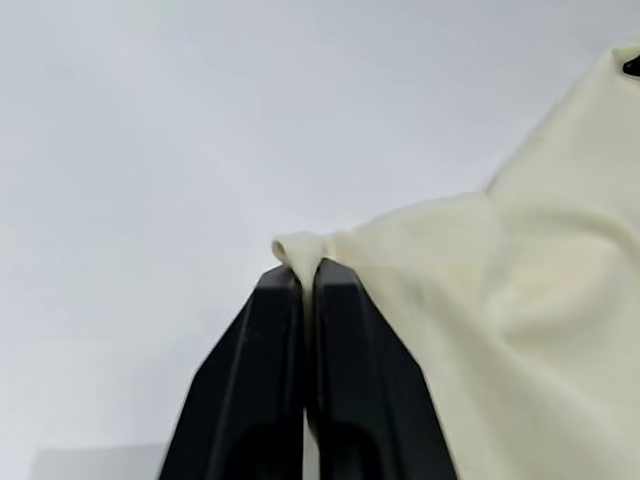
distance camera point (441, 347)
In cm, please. Point (441, 347) sits about 9.9cm away.
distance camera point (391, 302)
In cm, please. Point (391, 302) sits about 10.4cm away.
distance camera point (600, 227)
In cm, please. Point (600, 227) sits about 14.8cm away.
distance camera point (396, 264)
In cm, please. Point (396, 264) sits about 10.7cm away.
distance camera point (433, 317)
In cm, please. Point (433, 317) sits about 10.2cm away.
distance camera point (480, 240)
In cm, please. Point (480, 240) sits about 12.4cm away.
